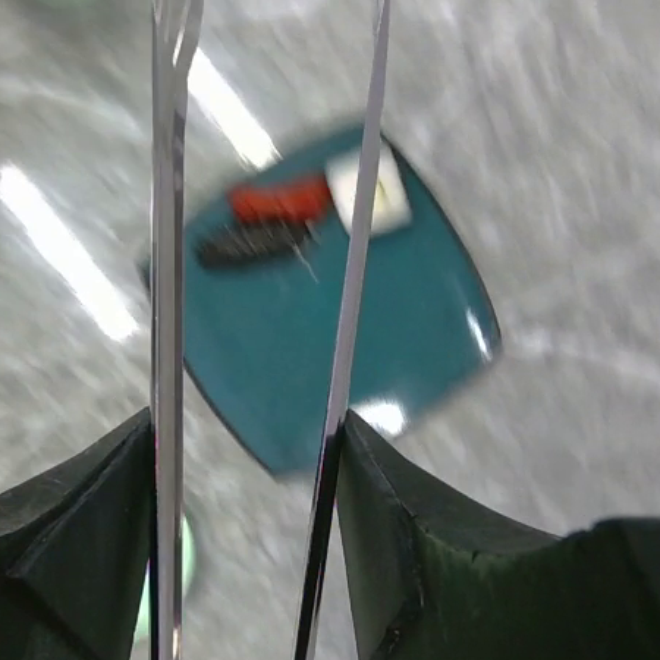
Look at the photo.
Would the gripper have to move left or right to meet the white square?
Right

How far forward is the dark teal plate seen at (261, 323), measured from the fingertips along where the gripper points? A rough figure will do.
17 cm

Estimate the camera's range to the white square. A rough figure will do.
35 cm

